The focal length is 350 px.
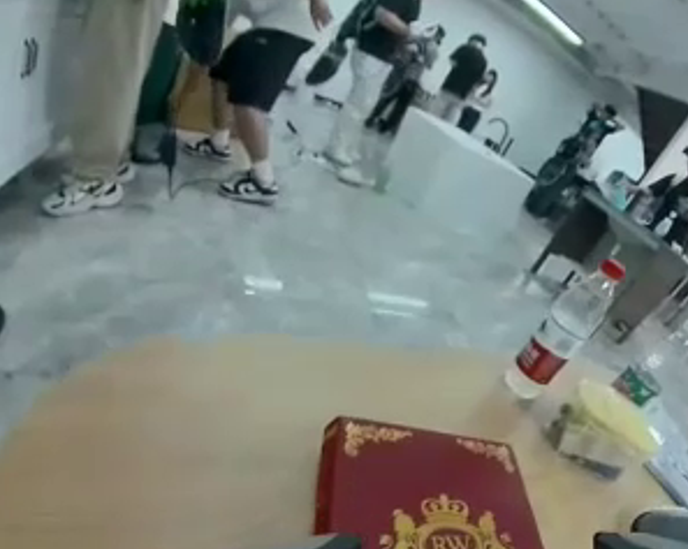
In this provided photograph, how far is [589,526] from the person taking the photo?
245 mm

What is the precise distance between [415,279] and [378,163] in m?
1.669

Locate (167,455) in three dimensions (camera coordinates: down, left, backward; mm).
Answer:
(128, 145, -257)

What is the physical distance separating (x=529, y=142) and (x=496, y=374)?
564.6 cm

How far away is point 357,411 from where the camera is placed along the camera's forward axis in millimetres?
337

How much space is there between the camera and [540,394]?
433mm

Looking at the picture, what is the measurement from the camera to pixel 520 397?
0.420 m

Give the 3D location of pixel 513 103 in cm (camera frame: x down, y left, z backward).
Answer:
(-264.8, -223.8, -471.5)

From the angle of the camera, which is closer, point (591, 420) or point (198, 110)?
point (591, 420)

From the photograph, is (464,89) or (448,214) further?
(464,89)

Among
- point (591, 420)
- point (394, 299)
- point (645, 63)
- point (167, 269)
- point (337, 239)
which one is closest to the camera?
point (591, 420)

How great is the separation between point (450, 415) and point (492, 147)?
3276 mm

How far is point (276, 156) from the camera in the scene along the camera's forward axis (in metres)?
2.519

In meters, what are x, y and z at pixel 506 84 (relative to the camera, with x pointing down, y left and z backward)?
(-2.842, -2.057, -4.589)

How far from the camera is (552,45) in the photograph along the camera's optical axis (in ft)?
13.857

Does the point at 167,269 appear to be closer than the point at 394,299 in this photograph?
Yes

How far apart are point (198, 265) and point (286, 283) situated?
12.02 inches

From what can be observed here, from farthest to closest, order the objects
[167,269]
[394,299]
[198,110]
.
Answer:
1. [198,110]
2. [394,299]
3. [167,269]

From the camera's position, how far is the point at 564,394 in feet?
1.467

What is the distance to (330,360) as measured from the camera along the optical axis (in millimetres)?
393

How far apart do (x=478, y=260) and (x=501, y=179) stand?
72.9 cm

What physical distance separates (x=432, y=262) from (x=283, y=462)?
5.569 feet

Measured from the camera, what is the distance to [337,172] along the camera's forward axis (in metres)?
2.571
